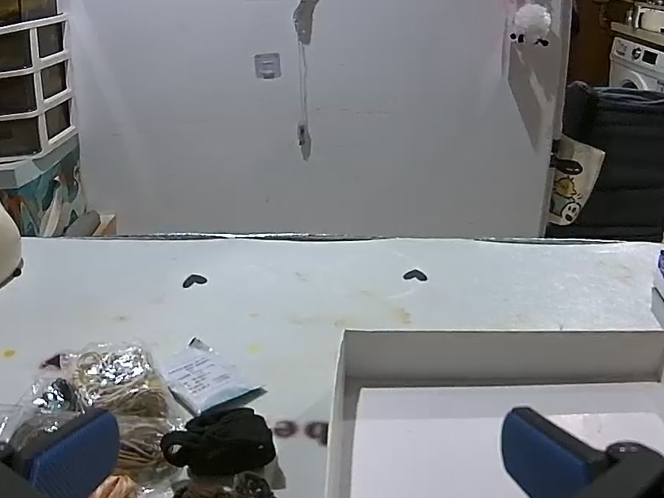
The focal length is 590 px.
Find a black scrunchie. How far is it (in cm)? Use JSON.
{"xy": [224, 441], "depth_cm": 40.7}
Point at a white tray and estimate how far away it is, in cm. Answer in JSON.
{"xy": [419, 491], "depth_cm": 40.1}
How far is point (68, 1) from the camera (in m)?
1.19
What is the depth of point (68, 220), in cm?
130.8
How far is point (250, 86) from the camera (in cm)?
128.0
